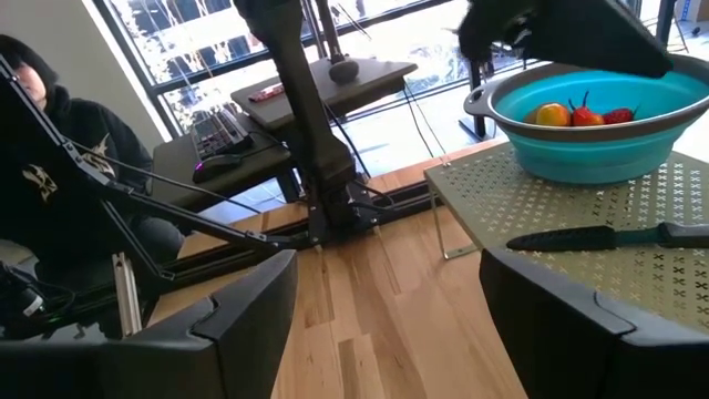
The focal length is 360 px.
Q: Determine how far the end effector tips are from the black-handled knife located at (670, 236).
A: 0.274 meters away.
Q: Check the distance from my fingertips to the bowl located at (602, 154).
A: About 0.284 meters.
